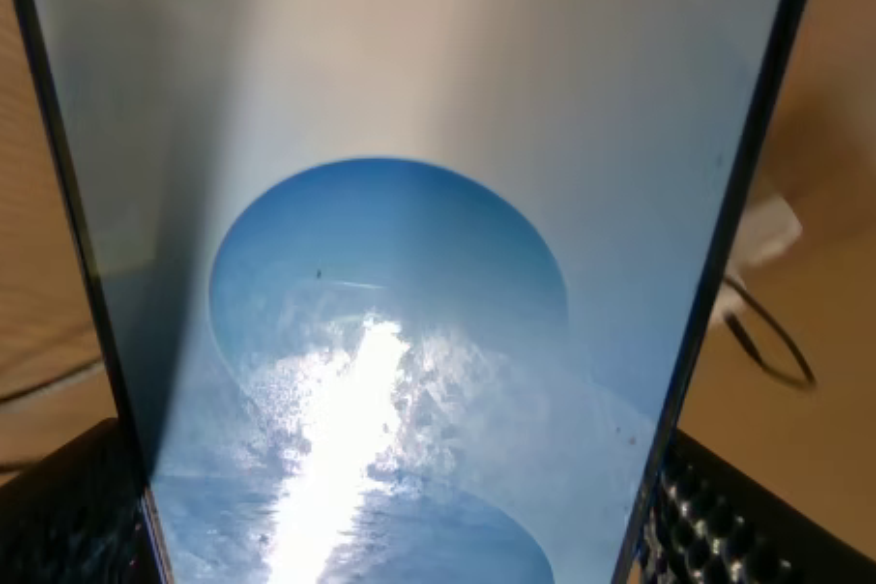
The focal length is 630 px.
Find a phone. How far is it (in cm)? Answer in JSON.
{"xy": [405, 93], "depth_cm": 6.5}
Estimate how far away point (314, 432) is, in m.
0.084
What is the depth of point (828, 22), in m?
0.243
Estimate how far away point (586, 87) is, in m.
0.064
